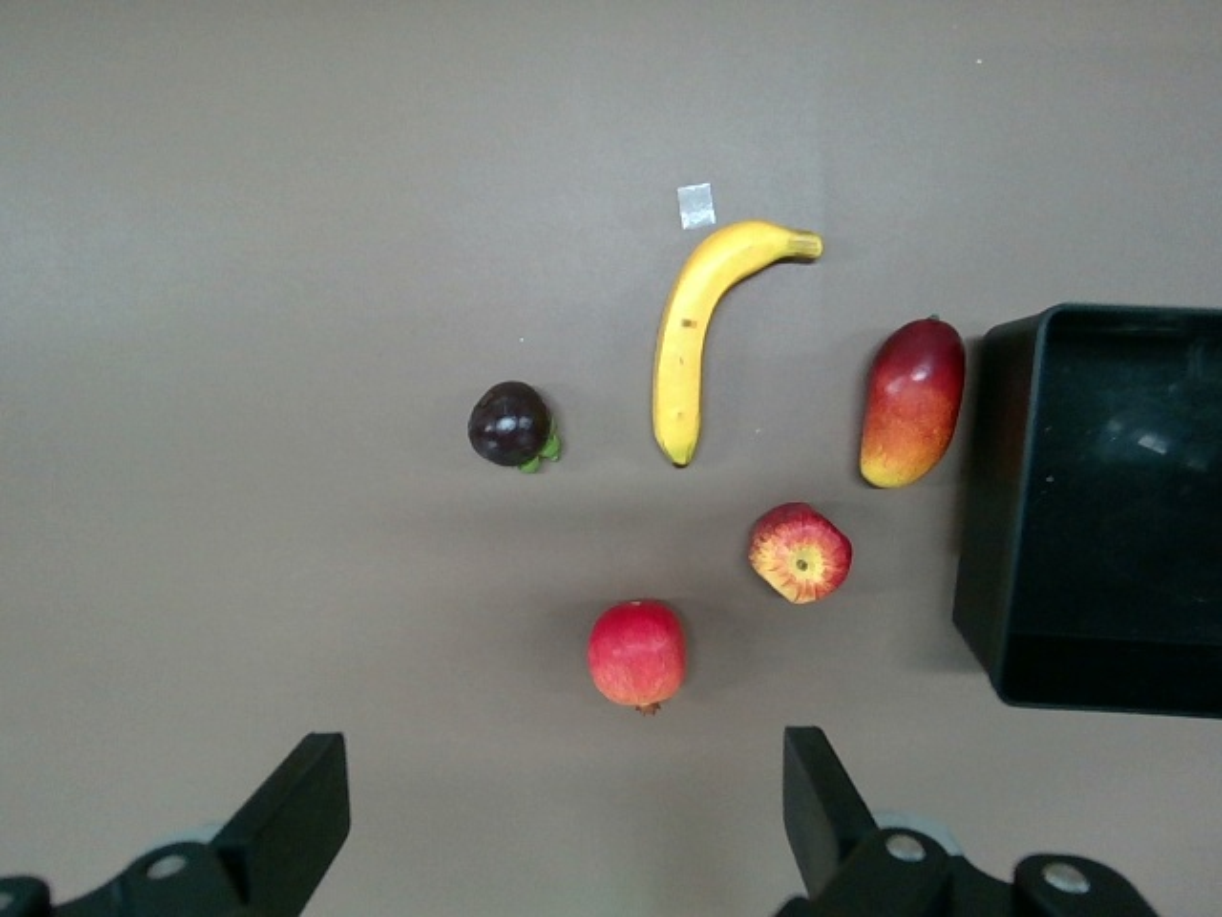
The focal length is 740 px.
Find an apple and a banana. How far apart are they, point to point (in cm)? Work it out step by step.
Apple: pixel (799, 553), depth: about 51.8 cm
Banana: pixel (692, 337), depth: about 52.2 cm
Difference across the image: about 16.9 cm
Depth difference = 52.2 - 51.8 = 0.4 cm
Straight-line distance = sqrt(difference across the image^2 + depth difference^2) = sqrt(16.9^2 + 0.4^2) = 16.9 cm
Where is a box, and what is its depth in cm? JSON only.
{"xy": [991, 480], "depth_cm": 49.1}
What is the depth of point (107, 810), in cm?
67.5
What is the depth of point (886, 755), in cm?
60.2
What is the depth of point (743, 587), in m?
0.59
